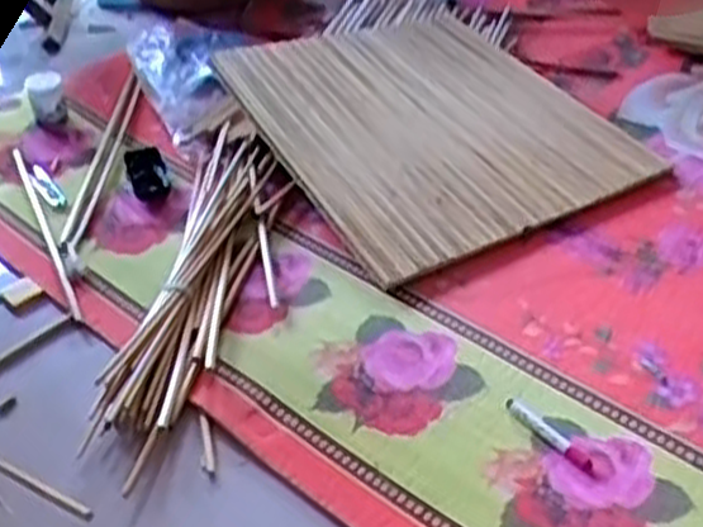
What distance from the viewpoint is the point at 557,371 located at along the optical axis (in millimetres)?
997

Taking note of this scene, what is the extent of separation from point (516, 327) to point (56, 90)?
790mm

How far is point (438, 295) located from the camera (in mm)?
1090

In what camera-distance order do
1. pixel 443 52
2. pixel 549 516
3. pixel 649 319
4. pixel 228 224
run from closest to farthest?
pixel 549 516, pixel 649 319, pixel 228 224, pixel 443 52

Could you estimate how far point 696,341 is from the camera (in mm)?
1010

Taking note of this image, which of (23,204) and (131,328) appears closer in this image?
(131,328)

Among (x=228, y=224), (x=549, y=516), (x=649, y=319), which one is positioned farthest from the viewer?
(x=228, y=224)

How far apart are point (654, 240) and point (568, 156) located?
0.16 meters

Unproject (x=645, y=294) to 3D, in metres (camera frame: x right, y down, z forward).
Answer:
(0.314, 0.033, 1.053)

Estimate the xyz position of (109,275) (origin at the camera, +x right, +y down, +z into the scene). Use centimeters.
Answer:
(-28.4, 1.4, 117.7)

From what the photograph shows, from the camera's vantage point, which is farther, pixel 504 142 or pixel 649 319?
pixel 504 142

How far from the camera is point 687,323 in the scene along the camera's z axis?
1018 mm

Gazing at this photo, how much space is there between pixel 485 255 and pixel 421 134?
0.686 ft

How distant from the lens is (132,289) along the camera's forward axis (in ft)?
3.81

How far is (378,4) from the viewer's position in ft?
5.37

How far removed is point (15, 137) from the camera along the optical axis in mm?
1423

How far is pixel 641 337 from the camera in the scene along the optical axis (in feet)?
3.31

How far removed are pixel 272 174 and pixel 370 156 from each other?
0.13 meters

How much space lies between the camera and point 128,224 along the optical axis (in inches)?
49.81

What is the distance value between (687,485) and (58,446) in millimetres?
588

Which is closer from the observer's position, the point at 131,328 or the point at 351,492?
the point at 351,492

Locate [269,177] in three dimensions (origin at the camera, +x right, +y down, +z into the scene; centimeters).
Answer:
(-10.6, -11.0, 128.2)

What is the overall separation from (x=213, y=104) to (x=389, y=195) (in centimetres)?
34.6
